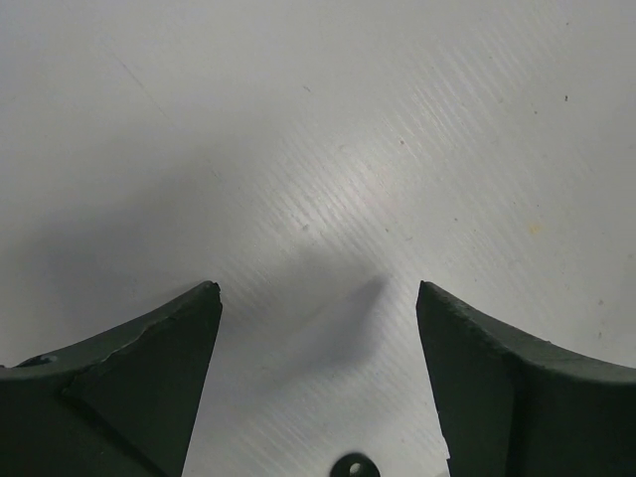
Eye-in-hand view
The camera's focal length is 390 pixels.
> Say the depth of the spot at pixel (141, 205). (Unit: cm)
14 cm
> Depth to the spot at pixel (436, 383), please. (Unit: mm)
123 mm
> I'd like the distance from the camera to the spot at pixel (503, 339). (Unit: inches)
4 in
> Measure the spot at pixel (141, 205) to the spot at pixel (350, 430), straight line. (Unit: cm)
13 cm
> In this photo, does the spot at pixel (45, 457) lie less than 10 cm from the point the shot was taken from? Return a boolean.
true
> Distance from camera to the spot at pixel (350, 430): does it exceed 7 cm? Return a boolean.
true
